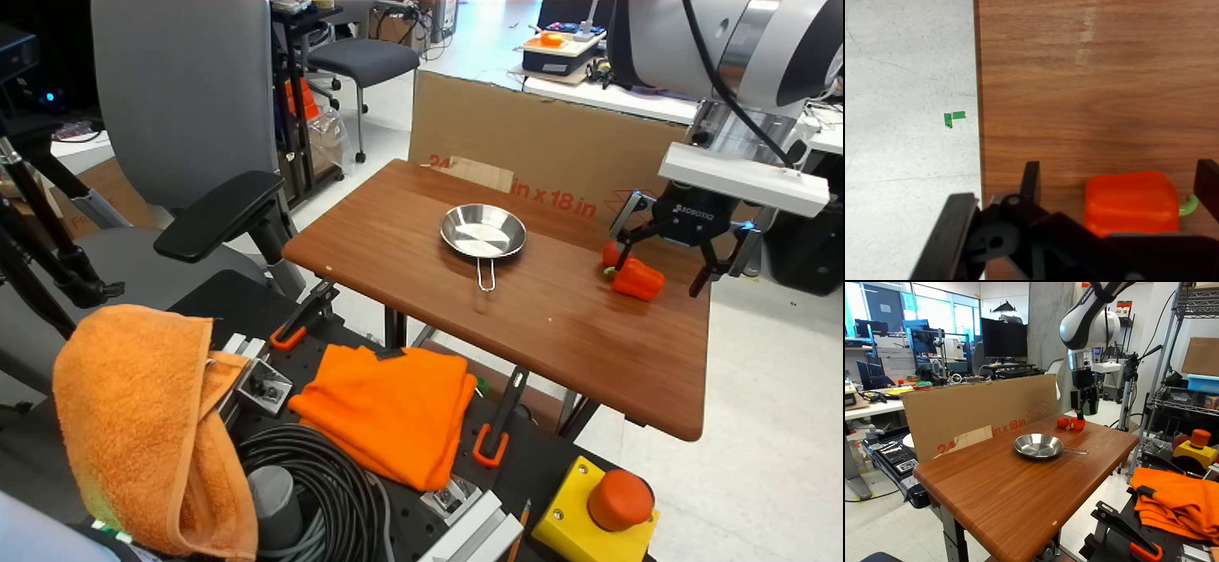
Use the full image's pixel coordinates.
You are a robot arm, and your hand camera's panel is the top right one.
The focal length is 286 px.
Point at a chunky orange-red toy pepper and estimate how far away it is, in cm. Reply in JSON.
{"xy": [1131, 202], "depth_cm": 16.9}
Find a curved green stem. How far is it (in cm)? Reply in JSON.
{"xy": [1189, 206], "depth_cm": 20.4}
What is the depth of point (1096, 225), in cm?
17.3
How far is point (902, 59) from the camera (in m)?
0.900
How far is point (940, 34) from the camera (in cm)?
89.5
